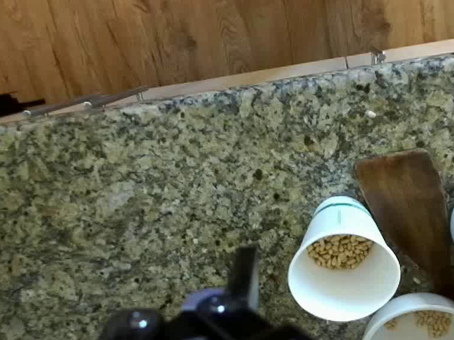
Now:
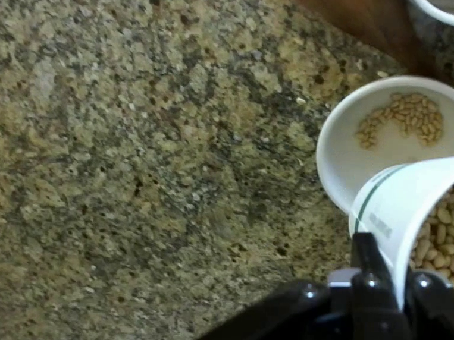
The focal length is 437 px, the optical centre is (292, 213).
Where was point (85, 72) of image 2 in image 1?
[164, 203]
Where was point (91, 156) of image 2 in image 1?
[131, 267]
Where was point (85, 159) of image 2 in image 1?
[123, 268]
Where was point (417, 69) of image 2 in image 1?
[443, 287]
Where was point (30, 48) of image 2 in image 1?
[117, 169]
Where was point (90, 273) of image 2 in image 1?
out of view
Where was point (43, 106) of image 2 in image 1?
[104, 215]
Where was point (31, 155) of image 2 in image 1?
[64, 249]
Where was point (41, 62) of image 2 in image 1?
[123, 182]
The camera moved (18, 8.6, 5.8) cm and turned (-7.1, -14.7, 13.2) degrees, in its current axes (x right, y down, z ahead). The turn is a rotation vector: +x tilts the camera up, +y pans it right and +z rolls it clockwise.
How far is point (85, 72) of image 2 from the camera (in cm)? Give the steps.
Match in image 1: (164, 203)
Lens distortion: small
Corrected for the turn = (164, 203) rotated by (7.1, 14.7, -13.2) degrees = (273, 166)
Shift in x = 273 - 85 = 188 px
Pixels from centre = 273 - 292 = -19 px
Depth = (focal length × move right - pixels from centre × move ahead) / shift = (437 × 18 - (-19) × 5.8) / 188 = (7866 - (-110.2)) / 188 = 7976.2 / 188 = 42.4 cm
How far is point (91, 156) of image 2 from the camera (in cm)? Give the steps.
Match in image 1: (131, 267)
Lens distortion: small
Corrected for the turn = (131, 267) rotated by (7.1, 14.7, -13.2) degrees = (259, 232)
Shift in x = 259 - 91 = 168 px
Pixels from centre = 259 - 292 = -33 px
Depth = (focal length × move right - pixels from centre × move ahead) / shift = (437 × 18 - (-33) × 5.8) / 168 = (7866 - (-191.4)) / 168 = 8057.4 / 168 = 48.0 cm
